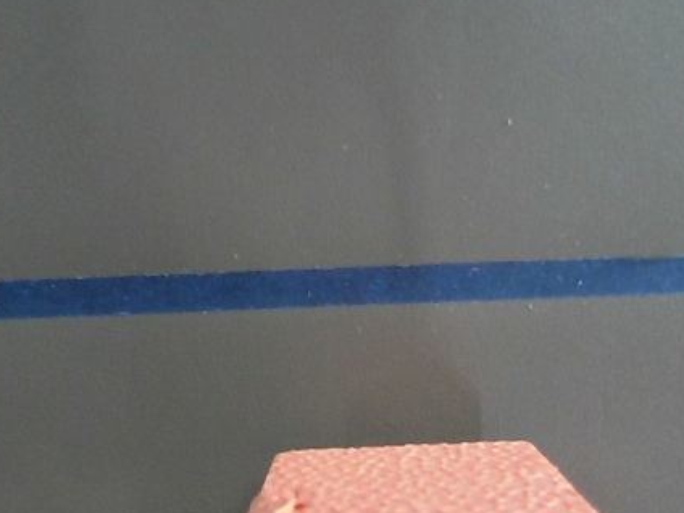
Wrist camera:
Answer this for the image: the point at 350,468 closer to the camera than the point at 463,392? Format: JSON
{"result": true}

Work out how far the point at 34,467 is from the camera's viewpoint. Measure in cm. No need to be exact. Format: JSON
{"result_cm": 20}

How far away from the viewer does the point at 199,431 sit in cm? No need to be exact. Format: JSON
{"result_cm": 19}

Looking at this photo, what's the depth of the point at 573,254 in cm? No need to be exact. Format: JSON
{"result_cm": 19}

